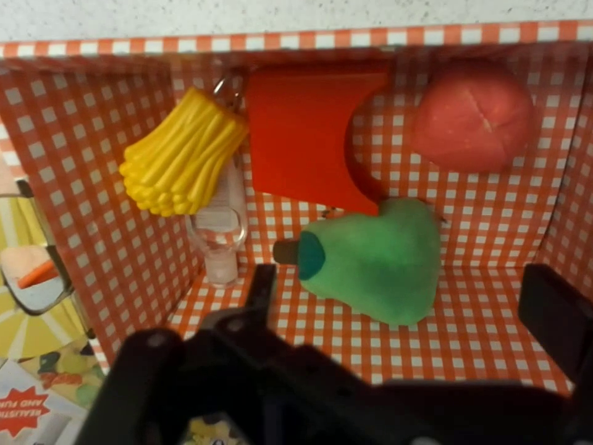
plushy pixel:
(370,260)
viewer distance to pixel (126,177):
21.6 cm
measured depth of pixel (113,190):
21.5 cm
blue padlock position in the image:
not in view
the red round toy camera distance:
18.6 cm
